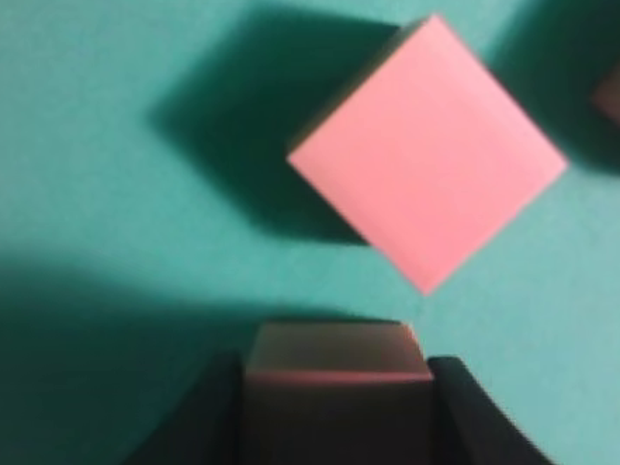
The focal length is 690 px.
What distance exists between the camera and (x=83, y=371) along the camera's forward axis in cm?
14.0

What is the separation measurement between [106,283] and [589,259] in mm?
96

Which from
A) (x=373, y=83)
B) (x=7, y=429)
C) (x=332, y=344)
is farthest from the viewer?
(x=7, y=429)

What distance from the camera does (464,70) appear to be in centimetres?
9.8

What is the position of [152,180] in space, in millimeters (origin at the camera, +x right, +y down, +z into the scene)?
(-30, -10, 132)

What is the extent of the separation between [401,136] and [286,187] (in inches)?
1.47

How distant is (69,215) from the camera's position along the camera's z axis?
0.132 metres

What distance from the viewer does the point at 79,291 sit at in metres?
0.136

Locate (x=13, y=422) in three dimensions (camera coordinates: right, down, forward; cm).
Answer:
(-5.8, 3.7, 14.2)

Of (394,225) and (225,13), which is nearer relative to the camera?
(394,225)

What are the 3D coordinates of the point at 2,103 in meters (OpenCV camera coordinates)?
(-0.056, -0.024, 0.127)

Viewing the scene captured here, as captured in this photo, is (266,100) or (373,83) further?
(266,100)

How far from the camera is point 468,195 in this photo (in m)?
0.102

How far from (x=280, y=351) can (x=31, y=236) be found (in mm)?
54

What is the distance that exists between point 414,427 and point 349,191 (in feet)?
0.121

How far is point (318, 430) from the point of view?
0.105 meters

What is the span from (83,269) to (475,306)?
78 mm

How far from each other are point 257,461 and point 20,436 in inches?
2.45

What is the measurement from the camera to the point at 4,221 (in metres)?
0.132

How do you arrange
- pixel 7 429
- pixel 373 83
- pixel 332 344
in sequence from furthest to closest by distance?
pixel 7 429 → pixel 332 344 → pixel 373 83

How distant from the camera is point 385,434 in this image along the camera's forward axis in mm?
105

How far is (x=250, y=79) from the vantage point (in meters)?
0.128

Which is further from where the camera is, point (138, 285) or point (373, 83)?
point (138, 285)
